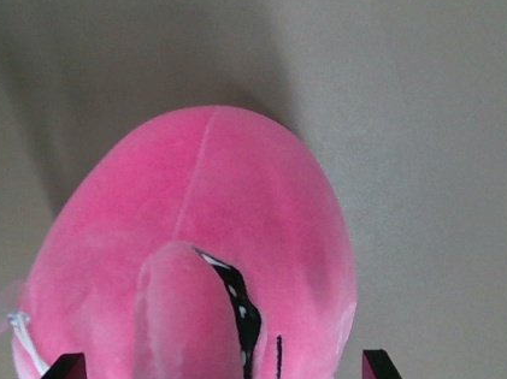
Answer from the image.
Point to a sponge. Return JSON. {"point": null}
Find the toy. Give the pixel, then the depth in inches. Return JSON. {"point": [205, 259], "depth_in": 6.2}
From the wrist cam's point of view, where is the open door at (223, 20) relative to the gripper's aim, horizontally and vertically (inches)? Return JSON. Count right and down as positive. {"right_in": null, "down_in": null}
